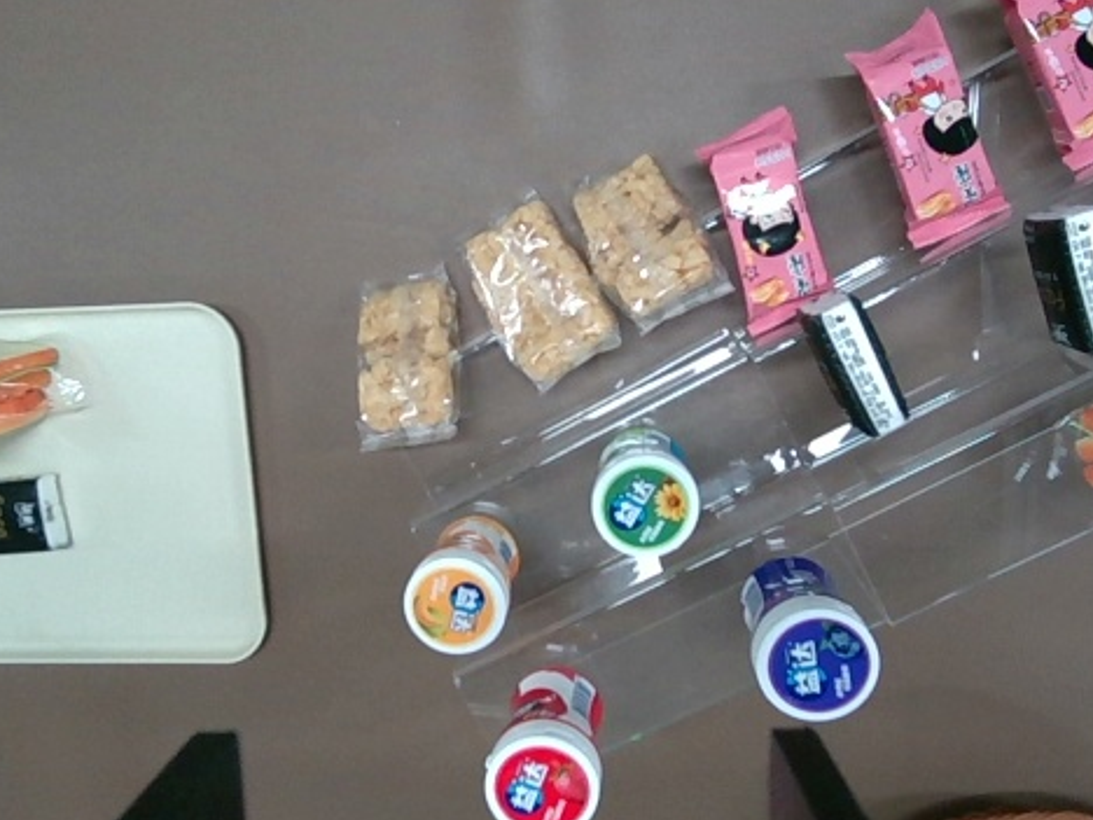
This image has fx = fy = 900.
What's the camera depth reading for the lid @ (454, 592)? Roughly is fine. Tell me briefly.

47 cm from the camera.

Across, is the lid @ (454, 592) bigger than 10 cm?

No

